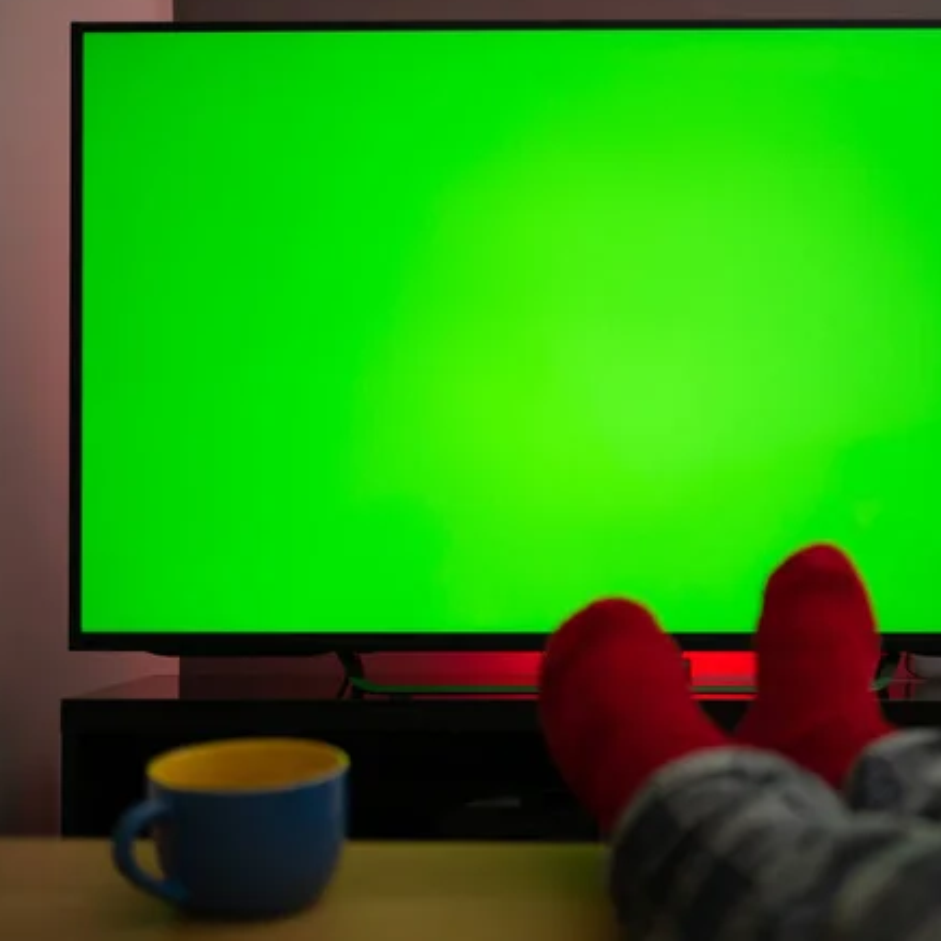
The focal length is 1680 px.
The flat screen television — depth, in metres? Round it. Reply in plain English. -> Roughly 1.8m from the viewpoint.
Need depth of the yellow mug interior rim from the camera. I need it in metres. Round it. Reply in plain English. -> About 1.0m from the camera.
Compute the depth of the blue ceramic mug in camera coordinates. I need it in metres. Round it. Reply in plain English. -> Estimated at 0.9m.
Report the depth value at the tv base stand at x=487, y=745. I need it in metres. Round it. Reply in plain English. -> 1.7m.
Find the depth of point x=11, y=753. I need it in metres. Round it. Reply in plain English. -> Its depth is about 1.8m.
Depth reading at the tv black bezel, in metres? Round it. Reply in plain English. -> About 1.8m.
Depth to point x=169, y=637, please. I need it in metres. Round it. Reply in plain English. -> Somewhere near 1.8m.
